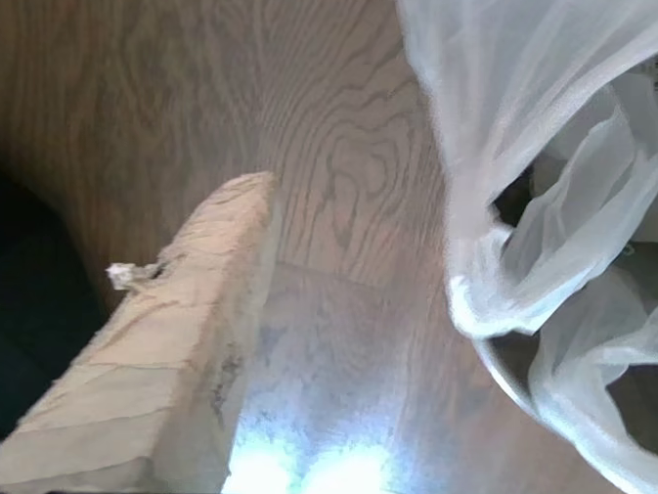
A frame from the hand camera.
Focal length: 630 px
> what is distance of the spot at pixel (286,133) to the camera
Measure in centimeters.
53.8
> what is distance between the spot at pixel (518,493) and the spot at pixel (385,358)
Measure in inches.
10.0
